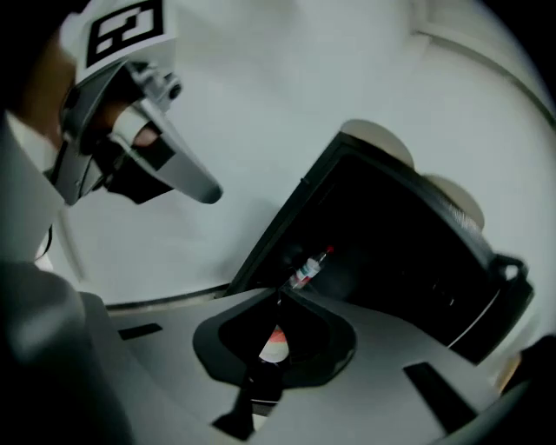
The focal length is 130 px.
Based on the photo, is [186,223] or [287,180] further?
[287,180]

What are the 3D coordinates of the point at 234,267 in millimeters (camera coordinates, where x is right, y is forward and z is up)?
(-276, 794, -280)

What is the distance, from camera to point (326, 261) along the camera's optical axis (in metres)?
0.462

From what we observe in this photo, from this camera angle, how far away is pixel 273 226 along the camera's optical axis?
0.243 metres

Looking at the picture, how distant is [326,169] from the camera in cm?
19.3

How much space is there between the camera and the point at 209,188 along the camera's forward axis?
101 millimetres

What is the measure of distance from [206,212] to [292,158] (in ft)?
1.376

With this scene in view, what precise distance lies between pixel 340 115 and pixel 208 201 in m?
0.745

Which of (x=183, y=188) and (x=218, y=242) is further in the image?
(x=218, y=242)

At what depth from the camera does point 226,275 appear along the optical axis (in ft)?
2.575

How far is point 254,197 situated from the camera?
55.6cm

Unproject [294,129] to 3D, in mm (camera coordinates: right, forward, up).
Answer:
(65, 447, 366)

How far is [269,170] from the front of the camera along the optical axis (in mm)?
516

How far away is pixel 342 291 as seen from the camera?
1.443 ft

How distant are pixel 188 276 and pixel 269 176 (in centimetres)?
64.4

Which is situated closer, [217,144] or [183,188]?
[183,188]

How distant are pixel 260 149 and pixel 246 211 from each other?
10.57 inches

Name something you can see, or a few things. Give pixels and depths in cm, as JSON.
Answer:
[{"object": "bottle", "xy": [308, 269], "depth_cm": 45.9}]
